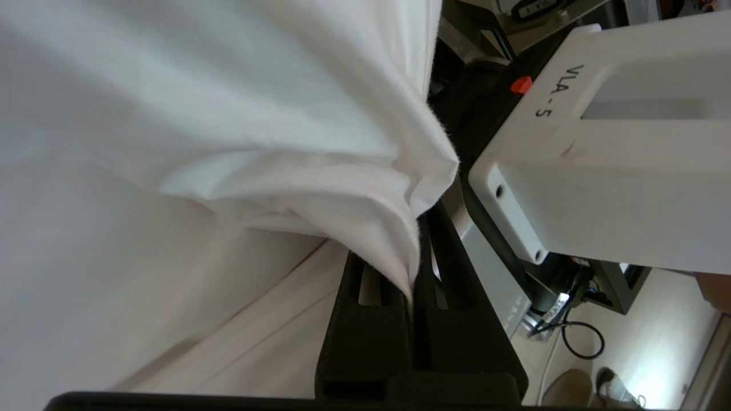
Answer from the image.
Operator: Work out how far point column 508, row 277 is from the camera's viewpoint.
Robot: 33.7 cm.
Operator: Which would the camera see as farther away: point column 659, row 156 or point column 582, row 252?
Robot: Point column 582, row 252.
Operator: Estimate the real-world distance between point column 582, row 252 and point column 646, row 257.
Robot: 4.6 cm.
